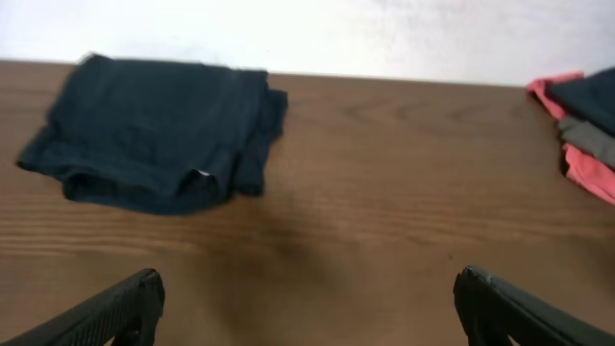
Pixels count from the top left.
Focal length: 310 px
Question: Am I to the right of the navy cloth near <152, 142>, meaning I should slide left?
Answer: yes

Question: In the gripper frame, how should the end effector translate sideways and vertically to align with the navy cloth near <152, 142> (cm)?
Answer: left: 20.3 cm / down: 6.8 cm

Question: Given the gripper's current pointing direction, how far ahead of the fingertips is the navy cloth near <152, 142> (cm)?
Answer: 30.4 cm

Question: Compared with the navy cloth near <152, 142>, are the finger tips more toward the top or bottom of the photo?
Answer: bottom

